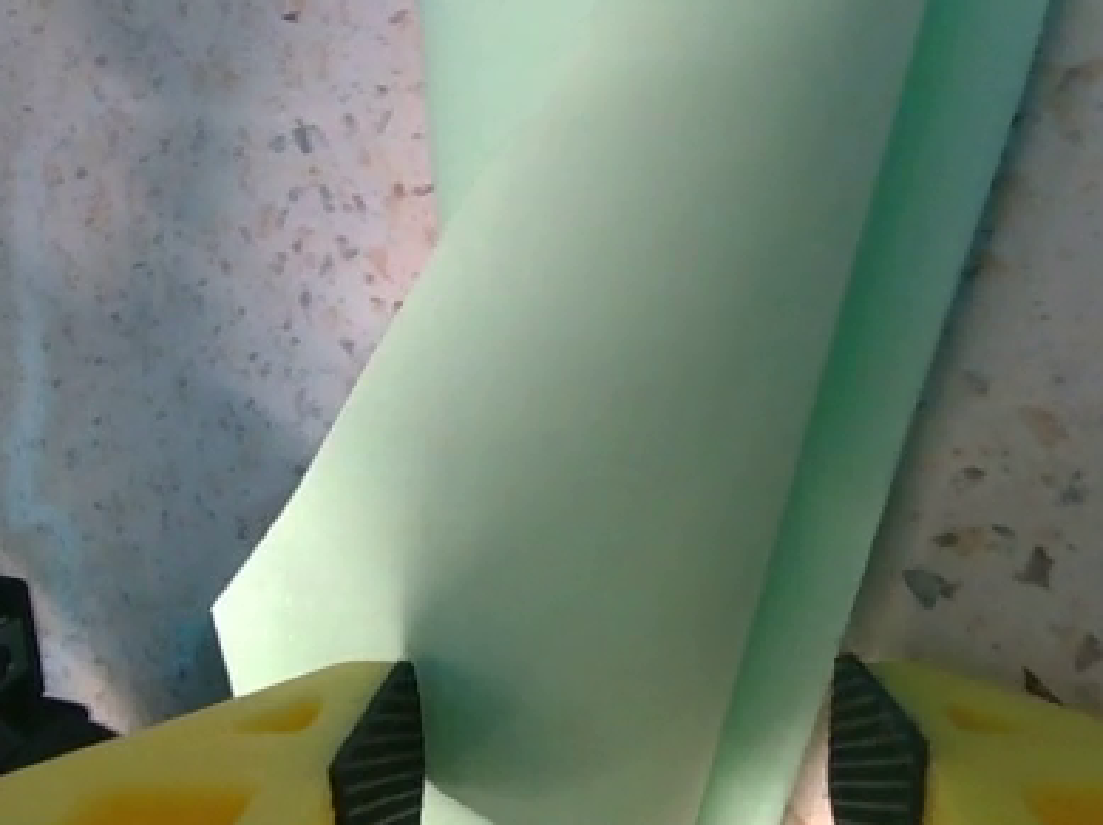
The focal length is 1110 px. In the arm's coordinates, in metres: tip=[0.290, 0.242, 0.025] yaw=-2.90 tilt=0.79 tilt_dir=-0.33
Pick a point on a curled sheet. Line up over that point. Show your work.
Curled sheet: at (591, 494)
Where the gripper would land: (627, 718)
Gap right in the image ≈ 0.001 m
Gap up in the image ≈ 0.020 m
Image right, in the arm's axes = (cos(yaw), sin(yaw)) = (cos(-2.90), sin(-2.90)) = (-0.971, -0.239)
Image up, in the arm's axes = (-sin(yaw), cos(yaw)) = (0.239, -0.971)
Move = gap right × image right + gap up × image up = 0.001 × (-0.971, -0.239) + 0.020 × (0.239, -0.971) = (0.004, -0.020) m
New position = tip + move = (0.290, 0.242) + (0.004, -0.020) = (0.294, 0.222) m
Length of the move = √(0.004² + (-0.020)²) = 0.02040 m
Lined up already (within 0.02 m)? 0.02040 ≥ 0.02, so no
